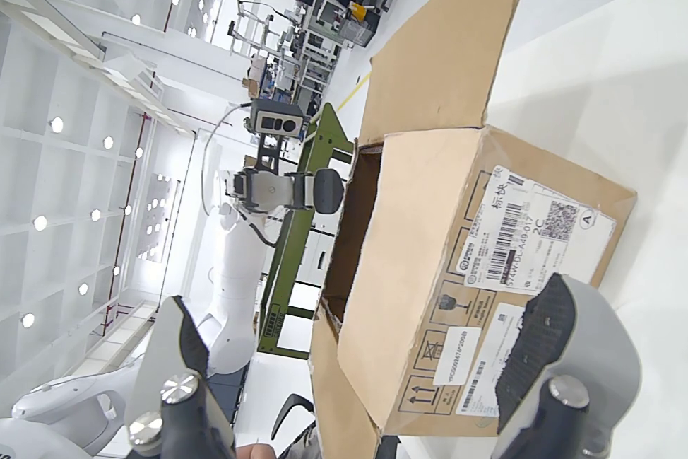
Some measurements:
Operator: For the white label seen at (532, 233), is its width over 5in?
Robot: Nope.
